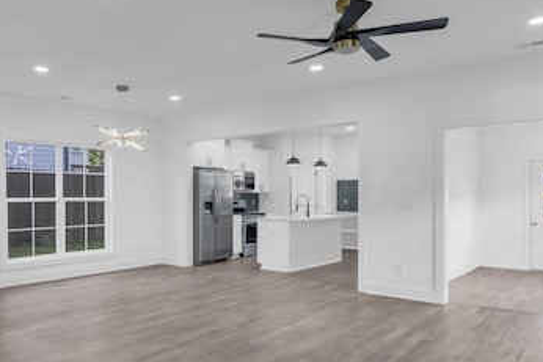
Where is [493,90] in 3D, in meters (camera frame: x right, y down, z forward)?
(2.41, -0.99, 5.54)

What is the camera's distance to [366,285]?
20.8ft

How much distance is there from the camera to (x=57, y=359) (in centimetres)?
350

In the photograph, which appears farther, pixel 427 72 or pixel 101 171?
pixel 101 171

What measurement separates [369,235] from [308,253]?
7.49ft

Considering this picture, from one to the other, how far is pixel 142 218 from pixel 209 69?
381 centimetres

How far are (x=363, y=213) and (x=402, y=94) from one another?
161 centimetres

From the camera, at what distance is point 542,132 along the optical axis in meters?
8.41

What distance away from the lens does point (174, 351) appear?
150 inches

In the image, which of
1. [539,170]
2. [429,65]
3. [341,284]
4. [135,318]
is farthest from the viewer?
[539,170]

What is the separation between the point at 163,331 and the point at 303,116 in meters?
3.83

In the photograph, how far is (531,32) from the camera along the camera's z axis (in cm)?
465

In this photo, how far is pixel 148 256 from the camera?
27.8 feet

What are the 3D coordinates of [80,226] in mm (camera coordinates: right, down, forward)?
(-3212, 767, 7376)

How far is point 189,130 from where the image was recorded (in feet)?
27.2

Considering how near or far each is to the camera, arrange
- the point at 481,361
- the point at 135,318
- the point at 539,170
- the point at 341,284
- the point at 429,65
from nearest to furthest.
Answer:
the point at 481,361, the point at 135,318, the point at 429,65, the point at 341,284, the point at 539,170

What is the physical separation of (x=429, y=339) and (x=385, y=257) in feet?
6.15

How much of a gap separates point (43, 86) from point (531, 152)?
312 inches

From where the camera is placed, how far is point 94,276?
7215 mm

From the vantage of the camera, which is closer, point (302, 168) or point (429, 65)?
point (429, 65)

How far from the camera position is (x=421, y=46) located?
4.96 meters

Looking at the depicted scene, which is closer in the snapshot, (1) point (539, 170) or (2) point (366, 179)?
(2) point (366, 179)

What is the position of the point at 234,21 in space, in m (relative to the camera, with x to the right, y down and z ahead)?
(-0.34, -1.40, 4.09)
